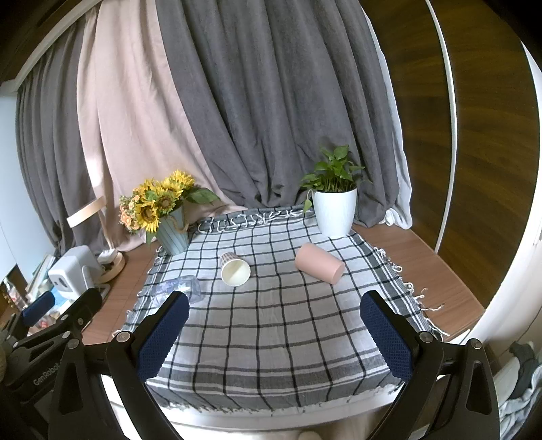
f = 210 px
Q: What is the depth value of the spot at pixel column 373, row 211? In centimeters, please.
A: roughly 63.6 centimeters
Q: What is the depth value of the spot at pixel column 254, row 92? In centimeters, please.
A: roughly 57.1 centimeters
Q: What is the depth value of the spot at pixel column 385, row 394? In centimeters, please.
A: roughly 25.9 centimeters
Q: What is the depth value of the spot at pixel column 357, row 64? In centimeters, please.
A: roughly 42.2 centimeters
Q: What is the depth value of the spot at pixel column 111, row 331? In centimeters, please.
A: roughly 39.0 centimeters
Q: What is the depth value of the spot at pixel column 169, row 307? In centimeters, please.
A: roughly 9.0 centimeters
